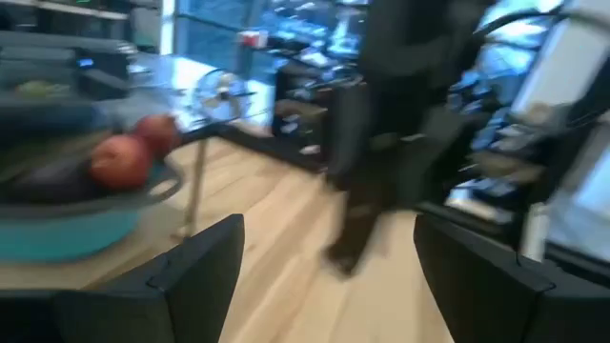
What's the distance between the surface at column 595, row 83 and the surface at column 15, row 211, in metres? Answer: About 0.773 m
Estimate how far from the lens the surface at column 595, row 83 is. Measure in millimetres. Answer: About 512 mm
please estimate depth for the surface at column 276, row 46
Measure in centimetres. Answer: About 425.7 cm
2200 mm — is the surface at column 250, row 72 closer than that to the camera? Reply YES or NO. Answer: NO
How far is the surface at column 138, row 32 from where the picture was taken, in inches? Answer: About 161.9 in
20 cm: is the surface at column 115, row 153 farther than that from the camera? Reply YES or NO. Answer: YES
